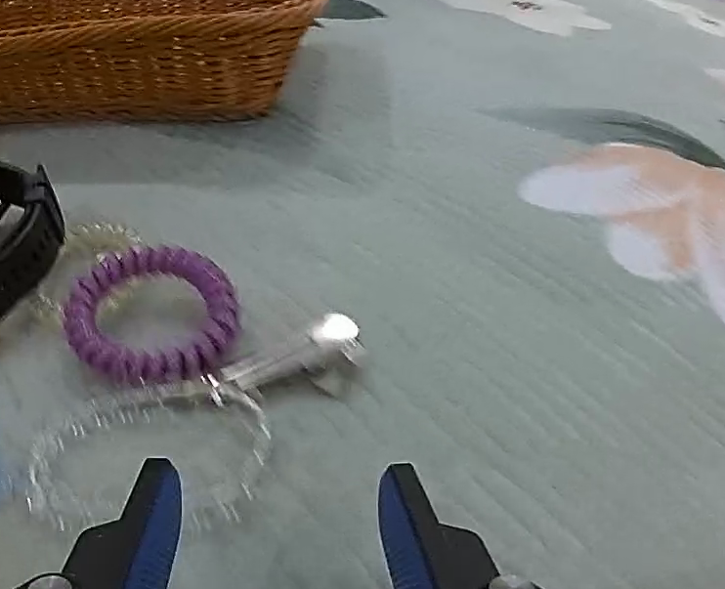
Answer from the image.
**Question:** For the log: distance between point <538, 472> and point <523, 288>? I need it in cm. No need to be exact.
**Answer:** Approximately 7cm.

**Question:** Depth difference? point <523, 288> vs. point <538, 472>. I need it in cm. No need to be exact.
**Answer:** Approximately 6cm.

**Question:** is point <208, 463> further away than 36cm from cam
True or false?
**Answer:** False.

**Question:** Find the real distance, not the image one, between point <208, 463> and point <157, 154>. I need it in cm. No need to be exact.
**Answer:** Approximately 17cm.

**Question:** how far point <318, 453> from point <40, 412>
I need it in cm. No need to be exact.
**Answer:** Approximately 8cm.

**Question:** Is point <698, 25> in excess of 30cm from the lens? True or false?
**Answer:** True.

